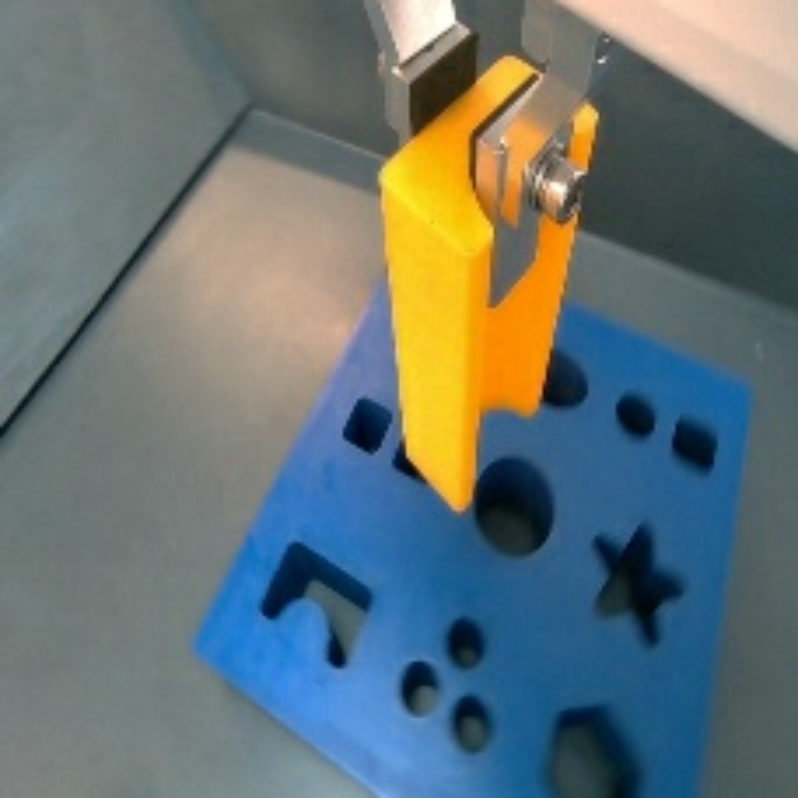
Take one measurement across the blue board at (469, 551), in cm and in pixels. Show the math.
Physical size ≈ 23.9 cm
Edges: (255, 523), (724, 585)
Size in pixels = √((724 - 255)² + (585 - 523)²) = 473 px
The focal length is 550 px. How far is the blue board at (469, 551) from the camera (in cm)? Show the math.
Depth = focal length × physical size / size in pixels = 550 × 23.9 / 473 = 27.8 cm
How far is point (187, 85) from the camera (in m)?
0.480
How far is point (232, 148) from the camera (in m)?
0.492
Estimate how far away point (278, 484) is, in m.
0.297
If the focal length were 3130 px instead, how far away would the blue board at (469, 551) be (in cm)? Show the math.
Depth = focal length × physical size / size in pixels = 3130 × 23.9 / 473 = 158.2 cm
